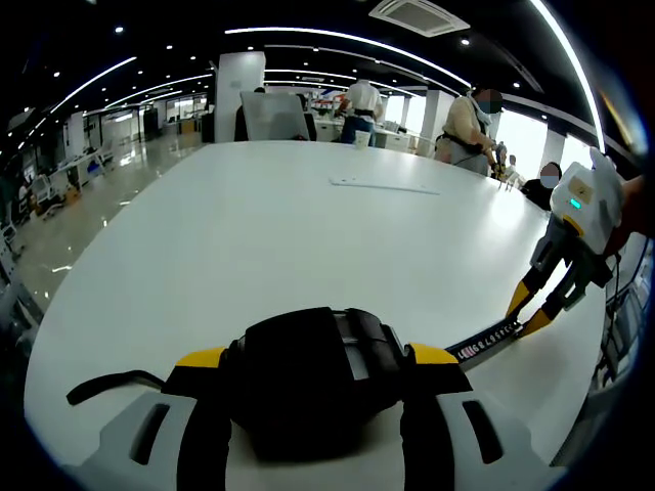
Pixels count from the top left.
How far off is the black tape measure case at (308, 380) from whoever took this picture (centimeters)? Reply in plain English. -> The depth is 6.2 centimetres.
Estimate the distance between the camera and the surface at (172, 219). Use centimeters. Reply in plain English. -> Approximately 28.0 centimetres.
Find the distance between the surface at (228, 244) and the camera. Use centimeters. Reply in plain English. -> 24.6 centimetres or so.
